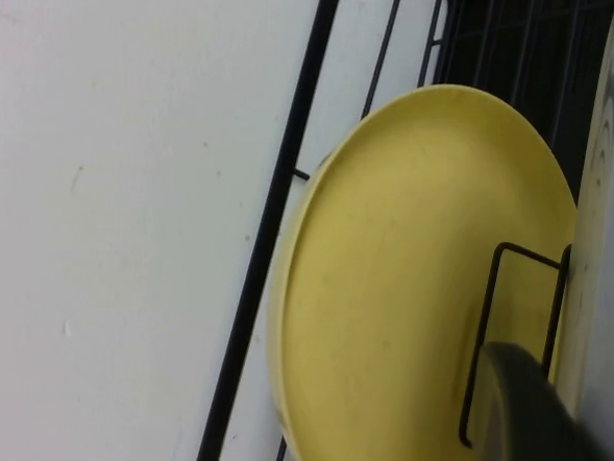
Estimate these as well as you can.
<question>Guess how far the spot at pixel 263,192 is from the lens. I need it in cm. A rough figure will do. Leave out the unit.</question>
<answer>33</answer>
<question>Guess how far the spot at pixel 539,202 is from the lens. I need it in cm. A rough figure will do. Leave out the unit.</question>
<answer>30</answer>
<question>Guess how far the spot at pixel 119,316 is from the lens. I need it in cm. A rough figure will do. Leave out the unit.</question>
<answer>28</answer>
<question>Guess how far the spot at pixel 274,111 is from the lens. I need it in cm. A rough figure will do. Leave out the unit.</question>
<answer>34</answer>
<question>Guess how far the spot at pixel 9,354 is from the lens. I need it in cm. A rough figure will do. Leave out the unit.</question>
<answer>25</answer>
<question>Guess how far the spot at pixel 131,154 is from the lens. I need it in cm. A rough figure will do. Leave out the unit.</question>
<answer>29</answer>
